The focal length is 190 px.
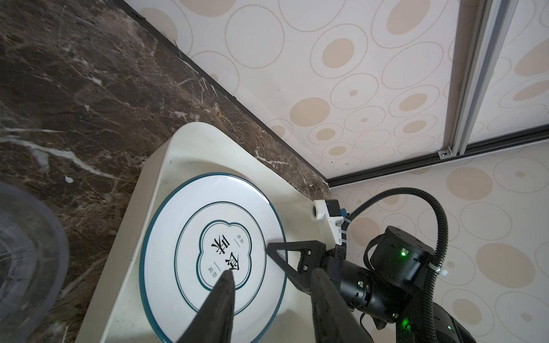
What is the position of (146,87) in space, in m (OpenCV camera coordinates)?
(-0.167, -0.104, 0.255)

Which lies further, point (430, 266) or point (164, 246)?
point (430, 266)

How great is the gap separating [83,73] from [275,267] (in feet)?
1.101

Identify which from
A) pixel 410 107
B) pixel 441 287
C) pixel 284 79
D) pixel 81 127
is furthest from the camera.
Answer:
pixel 441 287

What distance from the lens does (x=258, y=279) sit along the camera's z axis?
289mm

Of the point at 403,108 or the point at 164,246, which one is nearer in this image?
the point at 164,246

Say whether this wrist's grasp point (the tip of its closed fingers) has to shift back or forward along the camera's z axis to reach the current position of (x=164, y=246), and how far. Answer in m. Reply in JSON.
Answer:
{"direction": "forward", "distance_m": 0.110}

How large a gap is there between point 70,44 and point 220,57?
8.52 inches

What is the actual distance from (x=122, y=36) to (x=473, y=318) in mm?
963

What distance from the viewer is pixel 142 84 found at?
25.2 centimetres

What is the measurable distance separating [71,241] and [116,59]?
195 mm

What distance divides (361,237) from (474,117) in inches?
18.97

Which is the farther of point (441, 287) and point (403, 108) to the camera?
point (441, 287)

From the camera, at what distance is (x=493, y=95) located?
0.448 meters

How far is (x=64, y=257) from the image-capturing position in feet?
0.339

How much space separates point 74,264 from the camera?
0.543 ft

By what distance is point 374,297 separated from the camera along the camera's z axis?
27.2 centimetres

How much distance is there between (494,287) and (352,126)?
561 mm

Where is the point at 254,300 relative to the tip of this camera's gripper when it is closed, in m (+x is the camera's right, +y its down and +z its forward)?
(-0.024, 0.122, 0.182)

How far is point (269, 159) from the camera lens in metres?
0.467

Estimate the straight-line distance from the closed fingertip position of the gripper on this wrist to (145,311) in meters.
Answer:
0.158

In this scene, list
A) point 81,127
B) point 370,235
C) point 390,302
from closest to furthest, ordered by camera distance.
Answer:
point 81,127 → point 390,302 → point 370,235

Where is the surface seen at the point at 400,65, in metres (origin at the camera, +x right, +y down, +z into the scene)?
(0.260, -0.201, 0.388)

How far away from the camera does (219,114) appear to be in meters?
0.360

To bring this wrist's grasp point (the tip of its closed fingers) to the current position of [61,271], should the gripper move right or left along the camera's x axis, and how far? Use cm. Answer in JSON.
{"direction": "left", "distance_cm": 11.0}

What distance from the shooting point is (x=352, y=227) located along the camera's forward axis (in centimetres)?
77.9

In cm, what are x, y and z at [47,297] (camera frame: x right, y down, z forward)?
(-11.2, 5.9, 9.6)
